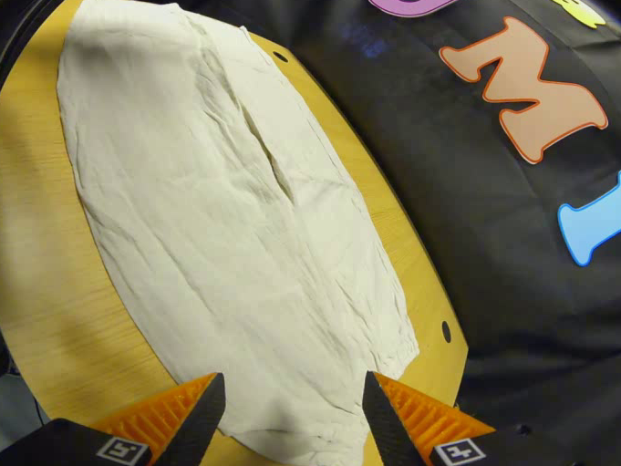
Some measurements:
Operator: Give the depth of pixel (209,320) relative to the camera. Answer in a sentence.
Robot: In this image, the depth of pixel (209,320) is roughly 7.3 in.
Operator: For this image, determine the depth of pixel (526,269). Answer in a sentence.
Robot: Along the camera's viewing axis, pixel (526,269) is 23.0 in out.
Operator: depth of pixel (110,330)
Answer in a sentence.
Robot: Pixel (110,330) appears at a camera distance of 5.1 in.
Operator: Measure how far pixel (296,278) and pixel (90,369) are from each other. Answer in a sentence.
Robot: Measured point to point, pixel (296,278) and pixel (90,369) are 7.9 in apart.
